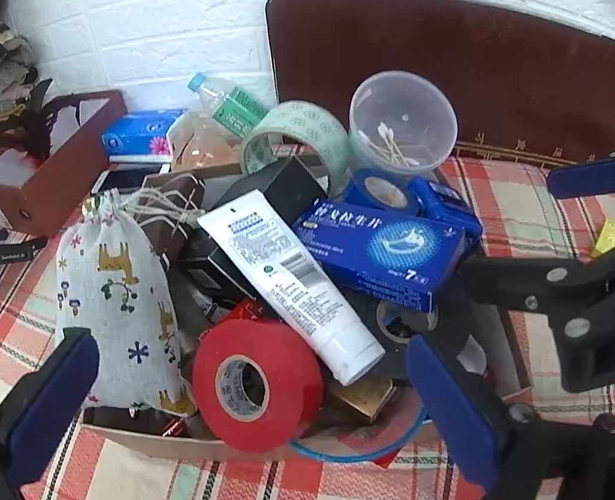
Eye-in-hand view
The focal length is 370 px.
the tissue pack at (x=140, y=136) depth estimate (cm): 52.2
the shallow cardboard box at (x=158, y=440) camera range (cm): 19.5
sensor-to-brown open box at (x=44, y=178) distance (cm): 42.1
depth reading for the blue medicine box at (x=380, y=256) (cm): 19.9
